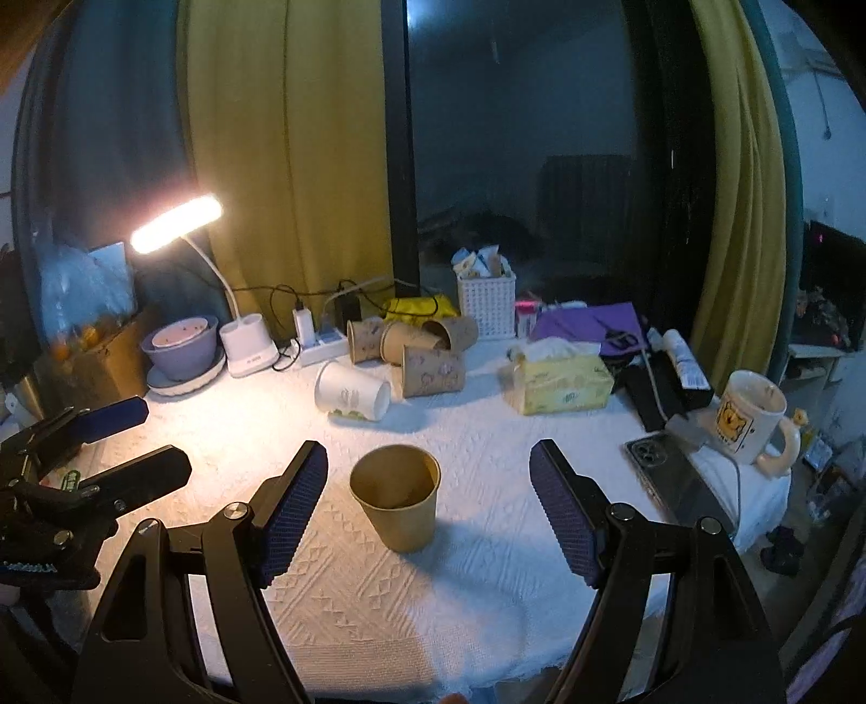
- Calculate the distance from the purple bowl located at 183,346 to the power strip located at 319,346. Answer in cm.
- 24.6cm
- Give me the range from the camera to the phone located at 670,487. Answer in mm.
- Looks like 254mm.
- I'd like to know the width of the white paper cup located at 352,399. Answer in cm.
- 6.1cm wide.
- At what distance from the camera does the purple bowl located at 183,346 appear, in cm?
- About 44.3cm.
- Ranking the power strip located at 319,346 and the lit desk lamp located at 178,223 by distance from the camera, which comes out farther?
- My answer is the power strip.
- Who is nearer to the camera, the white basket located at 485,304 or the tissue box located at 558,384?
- The tissue box.
